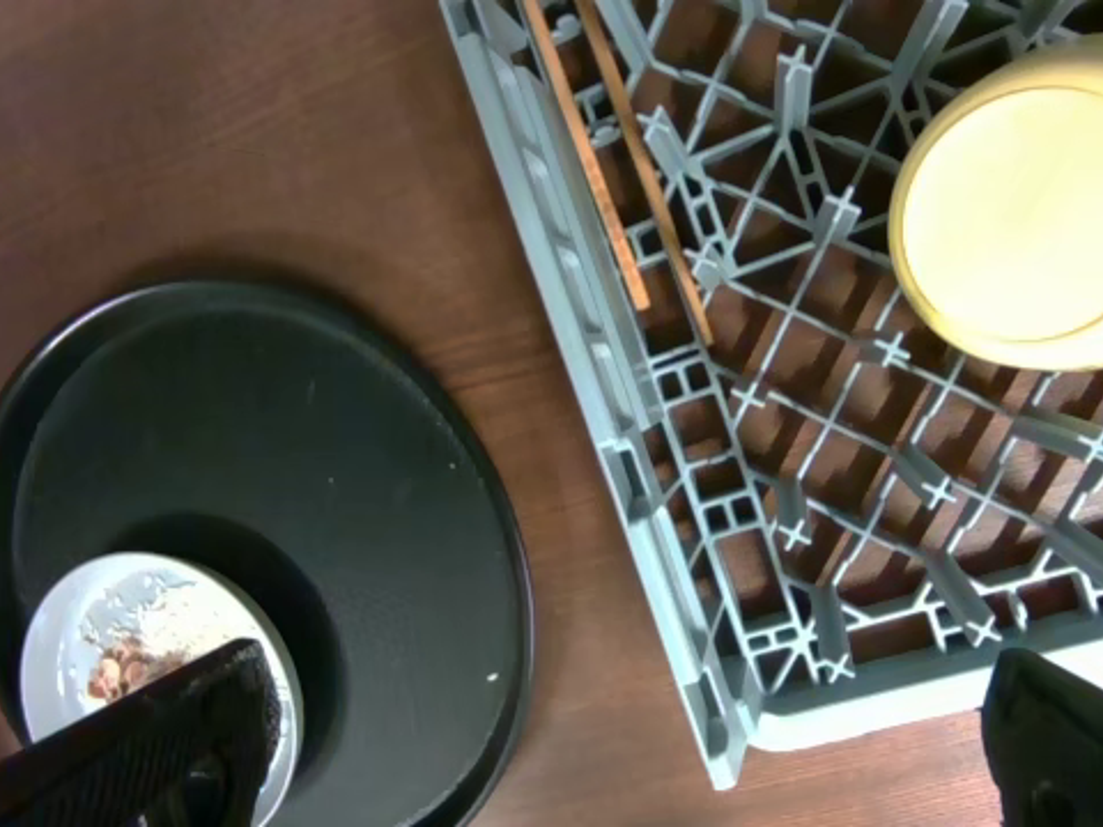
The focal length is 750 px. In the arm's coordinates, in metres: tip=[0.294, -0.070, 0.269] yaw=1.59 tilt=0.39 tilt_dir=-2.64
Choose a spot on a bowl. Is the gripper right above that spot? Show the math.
Bowl: at (1081, 196)
Where the gripper would land: (732, 440)
Error right in the picture ≈ 0.112 m
Error up in the picture ≈ 0.091 m
Picture right, in the arm's axes = (cos(yaw), sin(yaw)) = (cos(1.59), sin(1.59)) = (-0.019, 1.000)
Picture up, in the arm's axes = (-sin(yaw), cos(yaw)) = (-1.000, -0.019)
Move = error right × picture right + error up × picture up = 0.112 × (-0.019, 1.000) + 0.091 × (-1.000, -0.019) = (-0.093, 0.110) m
Goal = tip + move = (0.294, -0.070) + (-0.093, 0.110) = (0.201, 0.040) m
Length of the move = √((-0.093)² + 0.110²) = 0.144 m
Lined up (within 0.02 m)? 0.144 ≥ 0.02, so no
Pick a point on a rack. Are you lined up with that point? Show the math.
Rack: at (616, 439)
Where the gripper would land: (732, 440)
Error right in the picture ≈ -0.038 m
Error up in the picture ≈ 0.010 m
Picture right, in the arm's axes = (cos(yaw), sin(yaw)) = (cos(1.59), sin(1.59)) = (-0.019, 1.000)
Picture up, in the arm's axes = (-sin(yaw), cos(yaw)) = (-1.000, -0.019)
Move = error right × picture right + error up × picture up = -0.038 × (-0.019, 1.000) + 0.010 × (-1.000, -0.019) = (-0.009, -0.038) m
Goal = tip + move = (0.294, -0.070) + (-0.009, -0.038) = (0.285, -0.108) m
Length of the move = √((-0.009)² + (-0.038)²) = 0.039 m
Lined up (within 0.02 m)? 0.039 ≥ 0.02, so no
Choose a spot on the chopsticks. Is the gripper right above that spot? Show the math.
Chopsticks: at (651, 182)
Where the gripper would land: (732, 440)
Error right in the picture ≈ -0.038 m
Error up in the picture ≈ 0.119 m
Picture right, in the arm's axes = (cos(yaw), sin(yaw)) = (cos(1.59), sin(1.59)) = (-0.019, 1.000)
Picture up, in the arm's axes = (-sin(yaw), cos(yaw)) = (-1.000, -0.019)
Move = error right × picture right + error up × picture up = -0.038 × (-0.019, 1.000) + 0.119 × (-1.000, -0.019) = (-0.118, -0.040) m
Goal = tip + move = (0.294, -0.070) + (-0.118, -0.040) = (0.176, -0.110) m
Length of the move = √((-0.118)² + (-0.040)²) = 0.125 m
Lined up (within 0.02 m)? 0.125 ≥ 0.02, so no
